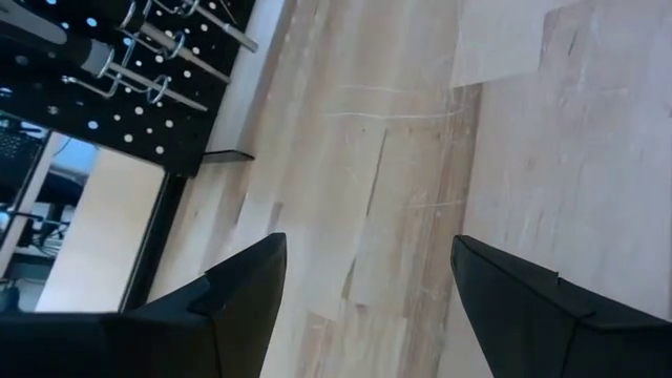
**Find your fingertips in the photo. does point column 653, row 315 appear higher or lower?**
lower

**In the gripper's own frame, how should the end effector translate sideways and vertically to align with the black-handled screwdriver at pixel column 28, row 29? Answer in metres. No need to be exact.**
0.20 metres left, 0.08 metres up

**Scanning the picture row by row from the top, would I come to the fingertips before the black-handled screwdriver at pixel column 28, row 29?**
no

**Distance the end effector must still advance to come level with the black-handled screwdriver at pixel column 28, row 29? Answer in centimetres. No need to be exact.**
13 centimetres

